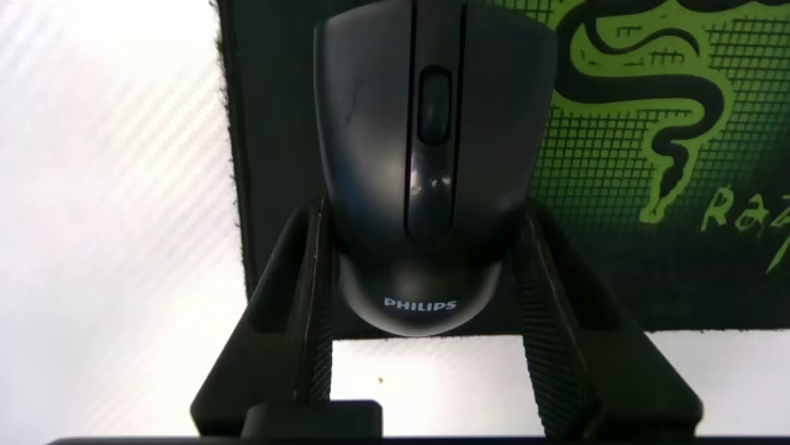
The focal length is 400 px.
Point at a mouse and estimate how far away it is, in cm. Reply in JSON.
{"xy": [435, 67], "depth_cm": 9.1}
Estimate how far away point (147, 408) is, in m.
0.176
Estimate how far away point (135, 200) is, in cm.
14.1
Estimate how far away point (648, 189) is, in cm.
15.4
